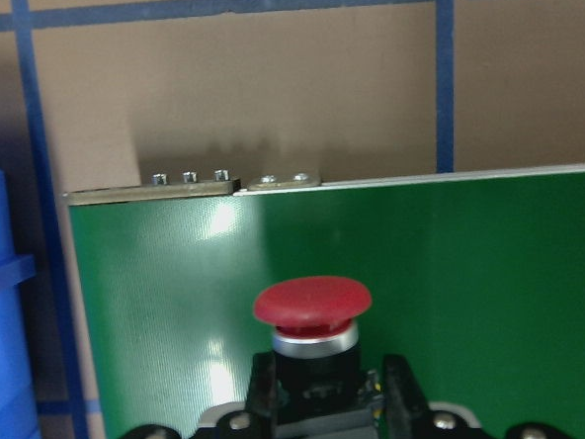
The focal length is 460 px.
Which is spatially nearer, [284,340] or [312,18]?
[284,340]

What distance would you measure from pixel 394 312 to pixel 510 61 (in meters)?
0.157

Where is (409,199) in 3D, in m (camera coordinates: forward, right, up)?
(0.202, 0.052, 0.009)

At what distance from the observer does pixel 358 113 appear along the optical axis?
0.263 meters

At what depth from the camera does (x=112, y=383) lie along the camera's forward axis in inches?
8.83

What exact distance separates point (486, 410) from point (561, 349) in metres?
0.045

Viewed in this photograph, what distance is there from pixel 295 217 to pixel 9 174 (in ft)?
0.624

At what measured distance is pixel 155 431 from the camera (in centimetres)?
10.6

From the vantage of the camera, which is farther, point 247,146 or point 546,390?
point 247,146

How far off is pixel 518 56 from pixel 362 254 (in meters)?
0.150

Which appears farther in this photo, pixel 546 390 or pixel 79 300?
pixel 79 300

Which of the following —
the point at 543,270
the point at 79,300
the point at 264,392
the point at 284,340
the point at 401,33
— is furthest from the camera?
the point at 79,300

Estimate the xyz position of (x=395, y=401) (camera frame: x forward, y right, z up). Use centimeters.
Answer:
(13.2, 3.0, -5.3)

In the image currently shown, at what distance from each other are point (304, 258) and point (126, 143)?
0.137 m

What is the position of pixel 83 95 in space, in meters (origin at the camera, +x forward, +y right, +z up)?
(0.269, -0.122, 0.073)

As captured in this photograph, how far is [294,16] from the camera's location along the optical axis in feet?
0.838

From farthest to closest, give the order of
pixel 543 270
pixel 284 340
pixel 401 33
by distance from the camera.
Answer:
1. pixel 401 33
2. pixel 543 270
3. pixel 284 340

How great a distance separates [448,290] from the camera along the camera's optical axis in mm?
208

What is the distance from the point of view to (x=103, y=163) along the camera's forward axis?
0.276 metres

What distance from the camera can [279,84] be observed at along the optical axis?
0.262 metres

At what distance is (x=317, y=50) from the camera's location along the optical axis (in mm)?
258

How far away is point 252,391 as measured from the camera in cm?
13.2
